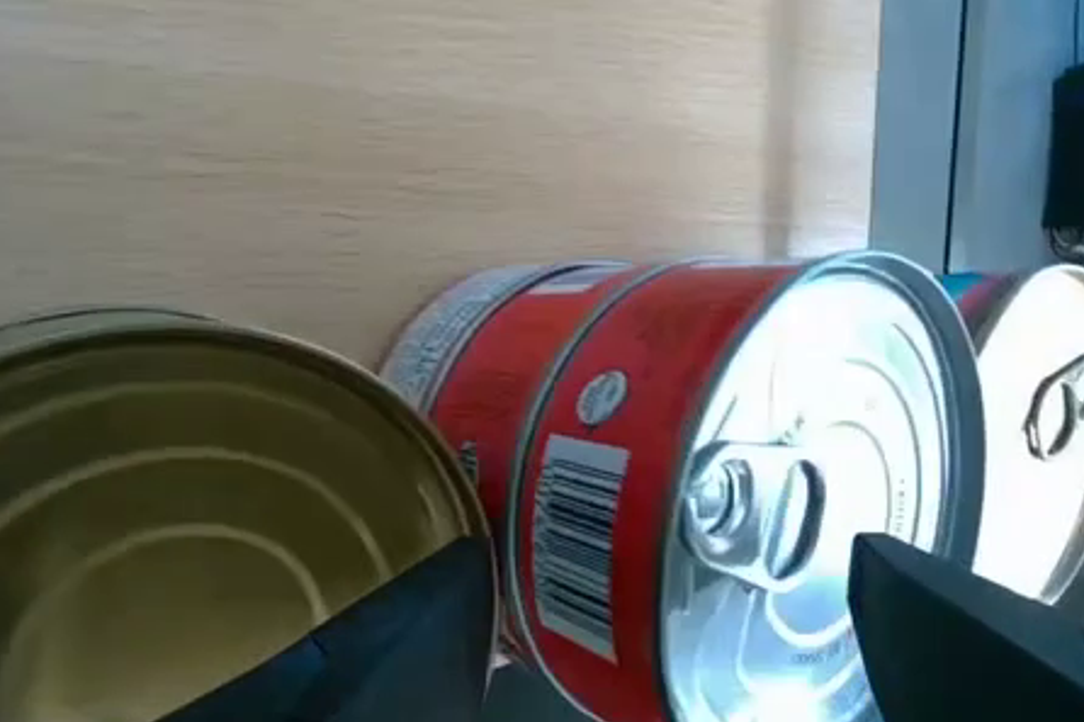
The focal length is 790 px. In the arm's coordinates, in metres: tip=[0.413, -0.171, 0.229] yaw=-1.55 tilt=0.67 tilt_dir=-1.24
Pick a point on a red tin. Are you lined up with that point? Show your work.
Red tin: pixel (740, 599)
Spot straight below the gripper: (684, 563)
Gap right in the image ≈ 0.007 m
Gap up in the image ≈ -0.005 m
Image right, in the arm's axes = (cos(yaw), sin(yaw)) = (cos(-1.55), sin(-1.55)) = (0.021, -1.000)
Image up, in the arm's axes = (-sin(yaw), cos(yaw)) = (1.000, 0.021)
Move = gap right × image right + gap up × image up = 0.007 × (0.021, -1.000) + (-0.005) × (1.000, 0.021) = (-0.005, -0.007) m
Target = tip + move = (0.413, -0.171) + (-0.005, -0.007) = (0.408, -0.178) m
Distance to move = √((-0.005)² + (-0.007)²) = 0.009 m
Lined up (within 0.02 m)? 0.009 < 0.02, so yes
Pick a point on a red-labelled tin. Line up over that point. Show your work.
Red-labelled tin: pixel (774, 540)
Spot straight below the gripper: (684, 563)
Gap right in the image ≈ 0.013 m
Gap up in the image ≈ 0.002 m
Image right, in the arm's axes = (cos(yaw), sin(yaw)) = (cos(-1.55), sin(-1.55)) = (0.021, -1.000)
Image up, in the arm's axes = (-sin(yaw), cos(yaw)) = (1.000, 0.021)
Move = gap right × image right + gap up × image up = 0.013 × (0.021, -1.000) + 0.002 × (1.000, 0.021) = (0.002, -0.013) m
Target = tip + move = (0.413, -0.171) + (0.002, -0.013) = (0.415, -0.184) m
Distance to move = √(0.002² + (-0.013)²) = 0.013 m
Lined up before moving (within 0.02 m)? 0.013 < 0.02, so yes
